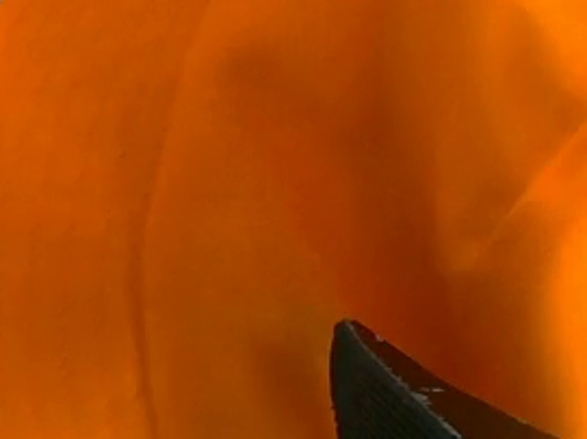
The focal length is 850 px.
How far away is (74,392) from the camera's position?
0.177m

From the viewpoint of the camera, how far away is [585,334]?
152mm

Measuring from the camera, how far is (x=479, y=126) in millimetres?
154

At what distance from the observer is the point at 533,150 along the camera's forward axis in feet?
0.496

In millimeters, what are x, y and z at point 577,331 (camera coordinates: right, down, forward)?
(47, 19, 151)

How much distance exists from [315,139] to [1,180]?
0.069 m

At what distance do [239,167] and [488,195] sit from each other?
0.048 metres

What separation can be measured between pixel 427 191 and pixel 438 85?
0.019 m

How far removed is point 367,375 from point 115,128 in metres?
0.082

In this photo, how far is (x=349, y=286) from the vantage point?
165 millimetres

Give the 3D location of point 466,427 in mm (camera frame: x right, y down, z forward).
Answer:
(19, 24, 101)

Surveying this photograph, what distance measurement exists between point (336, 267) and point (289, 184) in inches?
0.74

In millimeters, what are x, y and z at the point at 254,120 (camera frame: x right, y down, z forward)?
(-8, -20, 172)

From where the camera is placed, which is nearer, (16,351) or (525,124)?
(525,124)

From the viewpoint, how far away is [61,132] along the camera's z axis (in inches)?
7.07

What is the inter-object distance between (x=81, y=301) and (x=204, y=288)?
0.028m

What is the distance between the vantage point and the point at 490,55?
0.156 meters

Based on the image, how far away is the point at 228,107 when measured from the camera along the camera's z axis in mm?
173

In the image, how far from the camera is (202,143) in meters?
0.173

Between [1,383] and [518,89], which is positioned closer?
[518,89]
